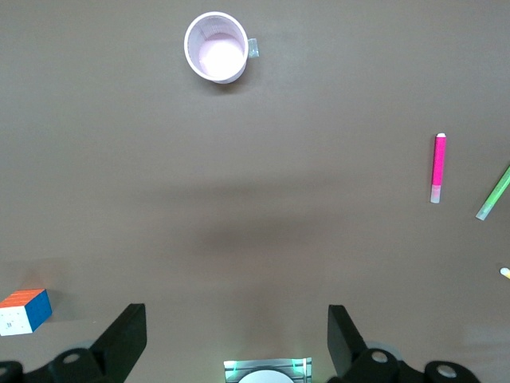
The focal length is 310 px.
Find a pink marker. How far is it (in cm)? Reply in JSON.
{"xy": [440, 149], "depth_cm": 56.6}
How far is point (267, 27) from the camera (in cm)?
50.7
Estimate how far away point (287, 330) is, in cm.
67.5
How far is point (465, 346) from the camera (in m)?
0.705
